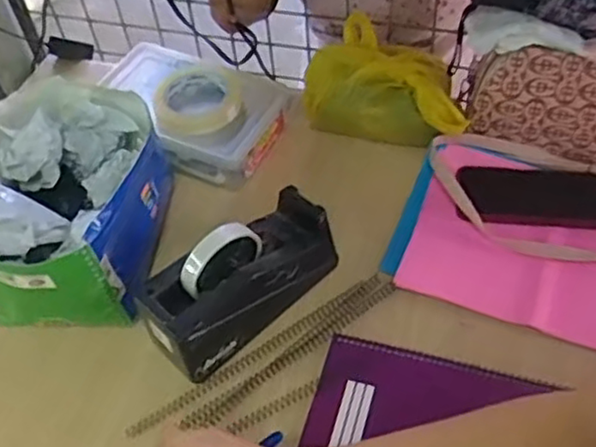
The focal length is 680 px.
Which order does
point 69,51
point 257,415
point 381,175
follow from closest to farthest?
point 257,415, point 381,175, point 69,51

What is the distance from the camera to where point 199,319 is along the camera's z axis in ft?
2.06

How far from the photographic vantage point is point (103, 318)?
716mm

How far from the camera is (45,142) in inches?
29.76

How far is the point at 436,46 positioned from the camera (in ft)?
3.20

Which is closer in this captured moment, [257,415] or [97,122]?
[257,415]

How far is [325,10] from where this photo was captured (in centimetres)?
92.5

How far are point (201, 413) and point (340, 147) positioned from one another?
43.5 centimetres

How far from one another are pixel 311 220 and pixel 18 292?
0.977 ft

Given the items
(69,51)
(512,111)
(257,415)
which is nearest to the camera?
(257,415)

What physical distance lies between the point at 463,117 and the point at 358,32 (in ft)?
0.61

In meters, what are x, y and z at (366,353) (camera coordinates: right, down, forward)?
(0.069, 0.130, 0.685)

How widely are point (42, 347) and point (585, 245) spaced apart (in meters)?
0.62

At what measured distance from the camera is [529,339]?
2.274ft

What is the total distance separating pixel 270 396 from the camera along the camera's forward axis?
67.3 cm

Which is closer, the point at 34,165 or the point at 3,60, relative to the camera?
the point at 34,165

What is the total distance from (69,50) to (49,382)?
0.55m

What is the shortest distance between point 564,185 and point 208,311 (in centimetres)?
45.0

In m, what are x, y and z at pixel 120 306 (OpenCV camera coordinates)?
(-0.180, 0.084, 0.705)

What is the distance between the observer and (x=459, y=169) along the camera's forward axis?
844mm

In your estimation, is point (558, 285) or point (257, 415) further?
point (558, 285)

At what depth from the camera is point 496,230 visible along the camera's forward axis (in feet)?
2.56

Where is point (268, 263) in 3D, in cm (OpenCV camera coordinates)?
(-2.9, 4.0, 68.4)
